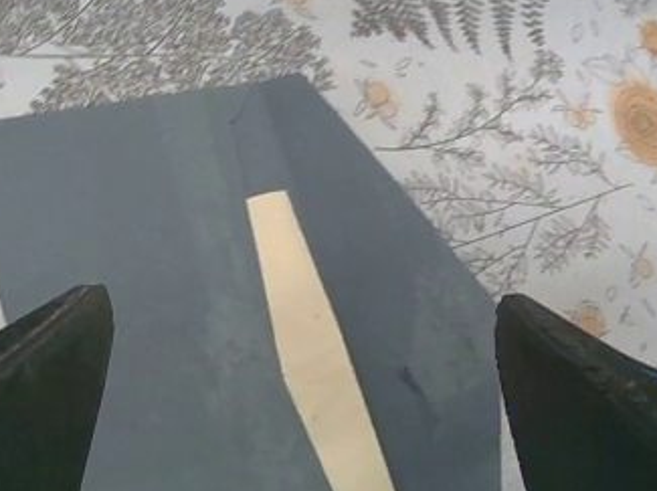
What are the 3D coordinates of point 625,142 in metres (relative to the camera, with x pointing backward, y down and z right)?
(-0.387, -0.050, 0.144)

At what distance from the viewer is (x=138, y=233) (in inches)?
10.61

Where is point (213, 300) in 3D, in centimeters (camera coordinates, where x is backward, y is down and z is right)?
(-27.4, 1.9, -4.0)

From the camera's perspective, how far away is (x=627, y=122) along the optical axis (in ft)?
1.286

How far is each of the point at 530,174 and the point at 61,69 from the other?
203mm

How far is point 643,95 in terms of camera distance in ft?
1.321

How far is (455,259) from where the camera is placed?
1.039 ft

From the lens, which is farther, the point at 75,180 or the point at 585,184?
the point at 585,184

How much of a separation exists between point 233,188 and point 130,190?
0.038 metres

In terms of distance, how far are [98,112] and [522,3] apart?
21.8cm

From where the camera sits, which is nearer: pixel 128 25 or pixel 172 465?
pixel 172 465

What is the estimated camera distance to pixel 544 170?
0.359 meters

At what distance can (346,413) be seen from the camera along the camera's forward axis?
0.933 ft

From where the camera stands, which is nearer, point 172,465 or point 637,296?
point 172,465

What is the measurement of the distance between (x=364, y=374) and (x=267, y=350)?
3.8 centimetres

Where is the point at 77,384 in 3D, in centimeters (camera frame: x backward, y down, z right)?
(-13.0, 2.3, -4.1)

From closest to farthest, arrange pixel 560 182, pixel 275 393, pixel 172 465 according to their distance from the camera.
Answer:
1. pixel 172 465
2. pixel 275 393
3. pixel 560 182

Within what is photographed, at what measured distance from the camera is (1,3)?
270mm

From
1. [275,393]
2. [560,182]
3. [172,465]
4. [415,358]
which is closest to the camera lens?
[172,465]

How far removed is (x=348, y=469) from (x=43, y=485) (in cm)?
17.7

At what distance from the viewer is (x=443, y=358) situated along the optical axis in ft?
0.996

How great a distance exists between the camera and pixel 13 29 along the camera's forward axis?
0.885 feet
